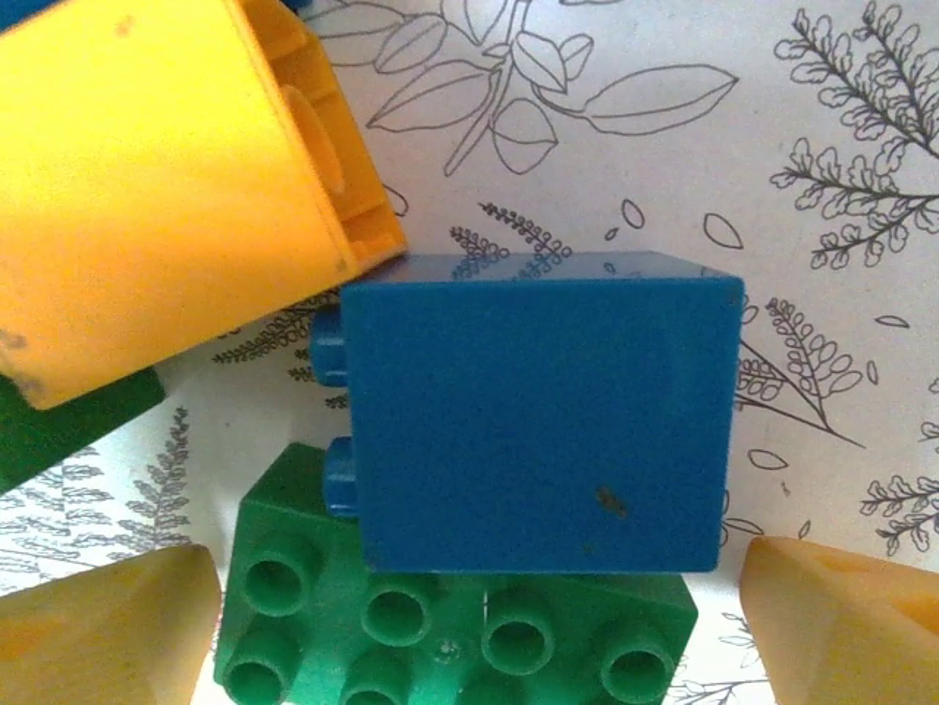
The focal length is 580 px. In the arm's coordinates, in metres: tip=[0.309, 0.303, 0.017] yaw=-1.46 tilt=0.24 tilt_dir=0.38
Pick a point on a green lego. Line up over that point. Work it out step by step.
Green lego: pixel (324, 630)
Spot straight below the gripper: (481, 570)
Offset right in the image ≈ -0.021 m
Offset up in the image ≈ 0.000 m
Image right, in the arm's axes = (cos(yaw), sin(yaw)) = (cos(-1.46), sin(-1.46)) = (0.111, -0.994)
Image up, in the arm's axes = (-sin(yaw), cos(yaw)) = (0.994, 0.111)
Move = offset right × image right + offset up × image up = -0.021 × (0.111, -0.994) + 0.000 × (0.994, 0.111) = (-0.002, 0.021) m
New position = tip + move = (0.309, 0.303) + (-0.002, 0.021) = (0.307, 0.324) m
Distance to move = √((-0.002)² + 0.021²) = 0.021 m
Already lined up (within 0.02 m)? 0.021 ≥ 0.02, so no
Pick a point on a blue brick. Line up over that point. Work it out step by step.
Blue brick: pixel (543, 411)
Spot straight below the gripper: (481, 570)
Offset right in the image ≈ 0.008 m
Offset up in the image ≈ 0.036 m
Image right, in the arm's axes = (cos(yaw), sin(yaw)) = (cos(-1.46), sin(-1.46)) = (0.111, -0.994)
Image up, in the arm's axes = (-sin(yaw), cos(yaw)) = (0.994, 0.111)
Move = offset right × image right + offset up × image up = 0.008 × (0.111, -0.994) + 0.036 × (0.994, 0.111) = (0.037, -0.004) m
New position = tip + move = (0.309, 0.303) + (0.037, -0.004) = (0.346, 0.299) m
Distance to move = √(0.037² + (-0.004)²) = 0.037 m
Already lined up (within 0.02 m)? 0.037 ≥ 0.02, so no
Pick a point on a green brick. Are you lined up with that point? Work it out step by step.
Green brick: pixel (37, 439)
Spot straight below the gripper: (481, 570)
Offset right in the image ≈ -0.051 m
Offset up in the image ≈ 0.031 m
Image right, in the arm's axes = (cos(yaw), sin(yaw)) = (cos(-1.46), sin(-1.46)) = (0.111, -0.994)
Image up, in the arm's axes = (-sin(yaw), cos(yaw)) = (0.994, 0.111)
Move = offset right × image right + offset up × image up = -0.051 × (0.111, -0.994) + 0.031 × (0.994, 0.111) = (0.025, 0.054) m
New position = tip + move = (0.309, 0.303) + (0.025, 0.054) = (0.334, 0.357) m
Distance to move = √(0.025² + 0.054²) = 0.060 m
Lined up (within 0.02 m)? 0.060 ≥ 0.02, so no
